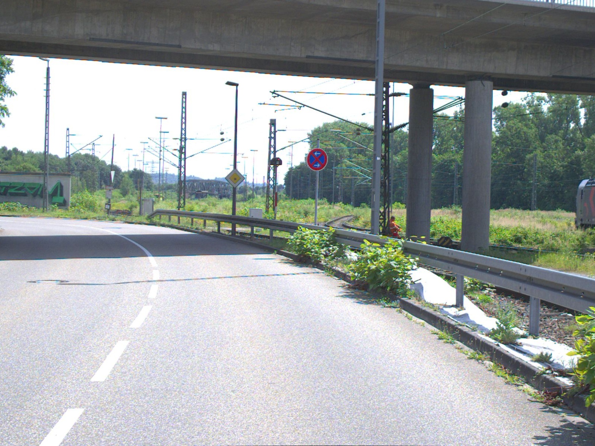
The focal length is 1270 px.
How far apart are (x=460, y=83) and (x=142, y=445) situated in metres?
47.4

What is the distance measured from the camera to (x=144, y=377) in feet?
35.8

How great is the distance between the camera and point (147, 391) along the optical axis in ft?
32.8

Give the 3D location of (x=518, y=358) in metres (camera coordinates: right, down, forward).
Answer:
(1.98, 1.20, 11.38)

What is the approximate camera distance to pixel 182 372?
11.1 m

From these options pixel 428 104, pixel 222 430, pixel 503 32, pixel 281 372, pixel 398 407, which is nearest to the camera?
pixel 222 430

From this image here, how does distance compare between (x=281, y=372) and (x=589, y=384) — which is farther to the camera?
(x=281, y=372)

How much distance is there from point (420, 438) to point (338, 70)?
4224 centimetres

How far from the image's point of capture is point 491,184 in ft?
149

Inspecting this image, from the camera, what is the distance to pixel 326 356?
39.6 feet

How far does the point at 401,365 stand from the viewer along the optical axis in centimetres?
1158

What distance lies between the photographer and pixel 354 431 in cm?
826

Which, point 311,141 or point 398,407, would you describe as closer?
point 398,407

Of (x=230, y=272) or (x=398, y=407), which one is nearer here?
(x=398, y=407)

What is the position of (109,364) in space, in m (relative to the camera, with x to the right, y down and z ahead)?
(-1.72, 1.29, 11.70)

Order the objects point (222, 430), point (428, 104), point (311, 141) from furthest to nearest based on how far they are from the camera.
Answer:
1. point (428, 104)
2. point (311, 141)
3. point (222, 430)

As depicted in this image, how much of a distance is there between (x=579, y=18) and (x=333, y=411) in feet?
117

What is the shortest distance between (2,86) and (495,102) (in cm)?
2204

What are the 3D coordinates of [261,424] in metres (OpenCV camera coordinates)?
(-0.24, 1.33, 8.51)

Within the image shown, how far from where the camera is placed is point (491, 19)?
41364 mm

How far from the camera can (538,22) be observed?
41.8 metres

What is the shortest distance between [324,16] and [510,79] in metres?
14.6

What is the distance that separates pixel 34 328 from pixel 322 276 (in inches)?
389
